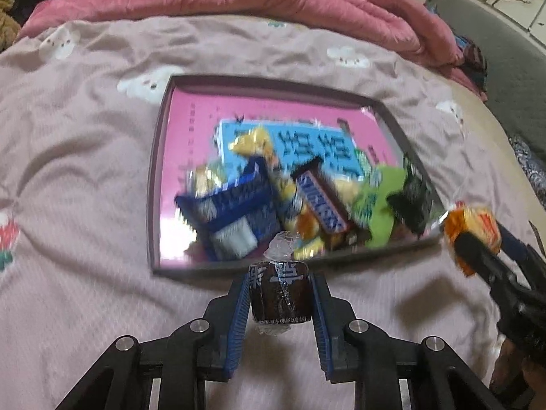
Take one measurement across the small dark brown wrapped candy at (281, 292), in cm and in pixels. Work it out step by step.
Real span ≈ 2.9 cm
Opposite edges: (279, 261), (283, 324)
Span in the image = √((283 − 279)² + (324 − 261)²) = 63 px
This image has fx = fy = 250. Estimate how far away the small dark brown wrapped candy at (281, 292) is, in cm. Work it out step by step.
Distance from the camera = focal length × real span ÷ span in the image = 250 × 2.9 ÷ 63 = 11.5 cm
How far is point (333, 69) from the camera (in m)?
0.376
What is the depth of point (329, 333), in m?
0.077
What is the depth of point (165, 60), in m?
0.279
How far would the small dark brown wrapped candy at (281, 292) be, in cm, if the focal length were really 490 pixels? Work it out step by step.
Distance from the camera = focal length × real span ÷ span in the image = 490 × 2.9 ÷ 63 = 22.6 cm
